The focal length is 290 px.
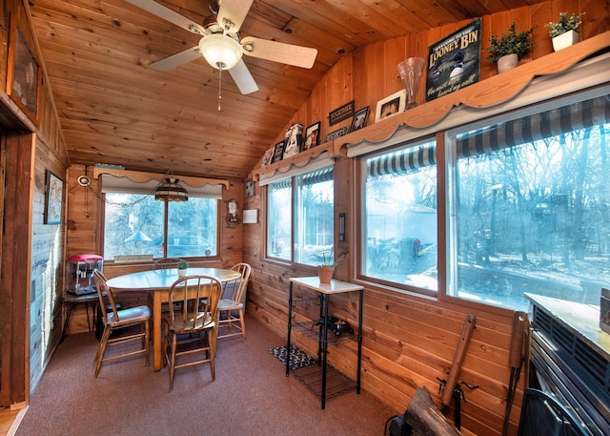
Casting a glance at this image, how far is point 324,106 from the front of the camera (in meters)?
3.23

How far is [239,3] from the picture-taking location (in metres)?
1.54

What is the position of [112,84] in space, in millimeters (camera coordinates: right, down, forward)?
(-1889, -1313, 2887)

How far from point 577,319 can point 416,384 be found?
1.26 meters

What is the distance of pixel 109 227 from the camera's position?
402cm

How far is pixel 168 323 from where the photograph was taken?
2.78 meters

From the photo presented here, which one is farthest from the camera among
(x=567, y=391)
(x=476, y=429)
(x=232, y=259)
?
(x=232, y=259)

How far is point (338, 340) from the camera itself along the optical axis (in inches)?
101

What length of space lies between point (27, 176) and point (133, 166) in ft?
6.52

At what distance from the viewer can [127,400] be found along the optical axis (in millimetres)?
2295

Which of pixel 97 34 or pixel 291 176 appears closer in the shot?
pixel 97 34

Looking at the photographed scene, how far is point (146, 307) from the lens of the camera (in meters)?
3.14

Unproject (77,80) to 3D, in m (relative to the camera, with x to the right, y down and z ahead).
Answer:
(-2.16, -1.31, 2.79)

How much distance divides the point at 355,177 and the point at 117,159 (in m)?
3.23

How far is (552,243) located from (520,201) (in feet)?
0.90

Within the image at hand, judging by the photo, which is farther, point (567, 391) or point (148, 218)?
point (148, 218)

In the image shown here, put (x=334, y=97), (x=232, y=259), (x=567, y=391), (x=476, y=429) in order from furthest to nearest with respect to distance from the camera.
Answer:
(x=232, y=259), (x=334, y=97), (x=476, y=429), (x=567, y=391)

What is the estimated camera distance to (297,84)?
11.0 ft

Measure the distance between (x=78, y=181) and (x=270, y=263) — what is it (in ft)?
8.89

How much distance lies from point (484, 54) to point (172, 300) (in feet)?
9.85

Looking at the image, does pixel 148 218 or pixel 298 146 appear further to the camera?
pixel 148 218

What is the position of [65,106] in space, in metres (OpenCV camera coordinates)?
(-2.46, -1.15, 3.02)

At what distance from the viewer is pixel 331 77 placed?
314 centimetres
